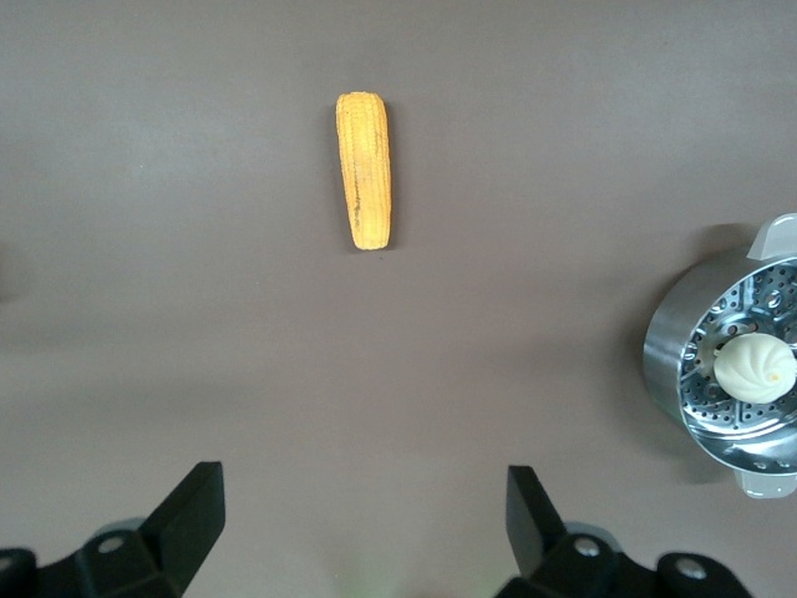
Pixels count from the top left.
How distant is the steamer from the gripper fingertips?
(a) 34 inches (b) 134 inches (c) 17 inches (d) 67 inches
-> (c)
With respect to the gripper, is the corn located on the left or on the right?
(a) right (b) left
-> (b)
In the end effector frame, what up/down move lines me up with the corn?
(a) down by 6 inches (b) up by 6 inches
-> (b)
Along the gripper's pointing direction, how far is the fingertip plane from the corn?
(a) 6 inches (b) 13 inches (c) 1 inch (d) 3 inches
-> (b)
